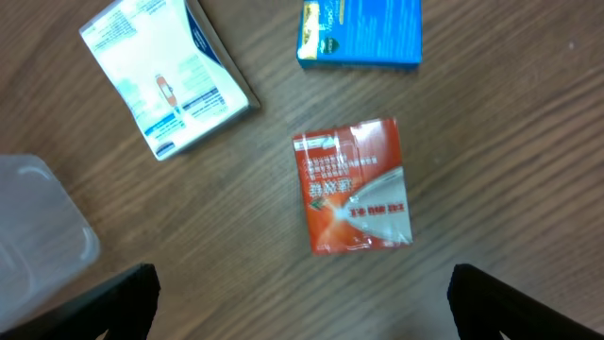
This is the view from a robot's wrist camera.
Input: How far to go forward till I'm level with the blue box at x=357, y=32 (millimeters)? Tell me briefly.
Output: Roughly 146 millimeters ahead of the tips.
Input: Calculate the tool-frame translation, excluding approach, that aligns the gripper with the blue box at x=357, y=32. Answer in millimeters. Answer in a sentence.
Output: Move the gripper 37 millimeters to the right and 69 millimeters up.
